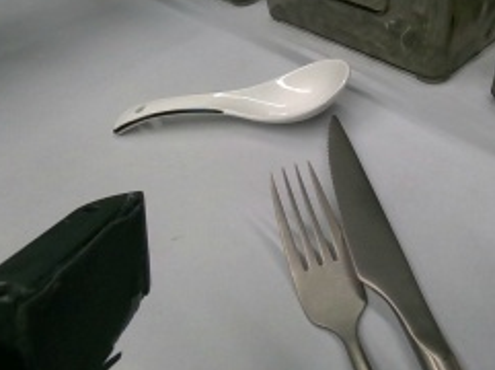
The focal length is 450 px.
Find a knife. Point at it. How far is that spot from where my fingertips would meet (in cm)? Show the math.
Where the fingertips would meet: at (345, 201), depth ≈ 11.2 cm
Knife: at (385, 270), depth ≈ 16.2 cm
Ahead = object depth - fingertip depth = 16.2 - 11.2 = 5.0 cm
Right of the fingertips ≈ 1.8 cm
Down from the fingertips ≈ 2.8 cm
Total distance = √(ahead² + right² + down²) = √(5.0² + 1.8² + 2.8²) = 6.0 cm
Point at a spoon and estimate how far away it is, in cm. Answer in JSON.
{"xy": [282, 101], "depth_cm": 22.9}
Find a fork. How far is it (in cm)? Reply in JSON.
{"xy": [329, 288], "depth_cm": 16.1}
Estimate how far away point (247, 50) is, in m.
0.293
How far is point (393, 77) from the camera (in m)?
0.249
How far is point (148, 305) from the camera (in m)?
0.169
